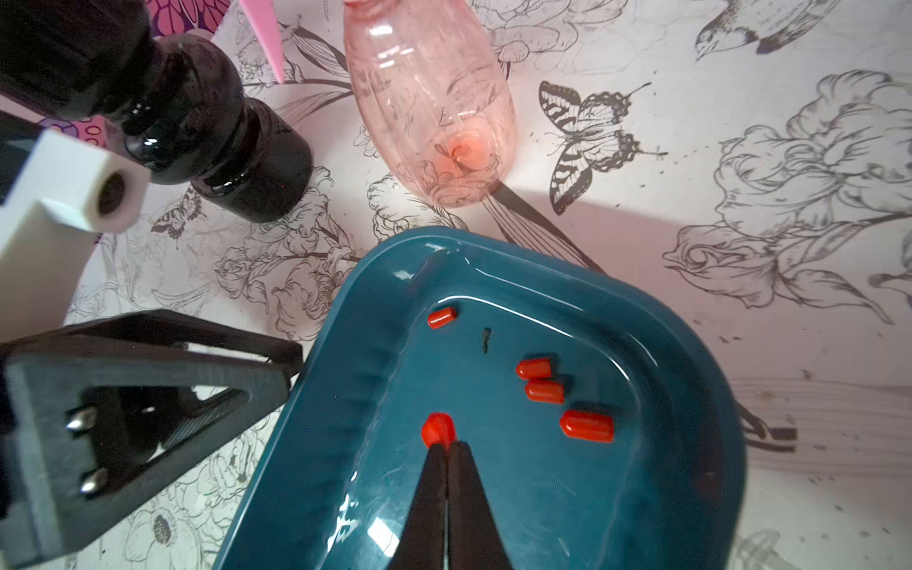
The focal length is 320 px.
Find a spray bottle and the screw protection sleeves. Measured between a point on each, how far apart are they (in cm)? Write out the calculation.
Spray bottle: at (429, 108), depth: about 15.9 cm
Screw protection sleeves: at (539, 390), depth: about 16.7 cm
Difference across the image: about 14.5 cm
Depth difference = 16.7 - 15.9 = 0.8 cm
Straight-line distance = sqrt(difference across the image^2 + depth difference^2) = sqrt(14.5^2 + 0.8^2) = 14.5 cm
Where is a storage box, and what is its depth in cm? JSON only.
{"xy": [567, 493], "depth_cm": 15.7}
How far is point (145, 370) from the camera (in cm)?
11.2
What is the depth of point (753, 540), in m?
0.133
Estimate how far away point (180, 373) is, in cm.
11.9
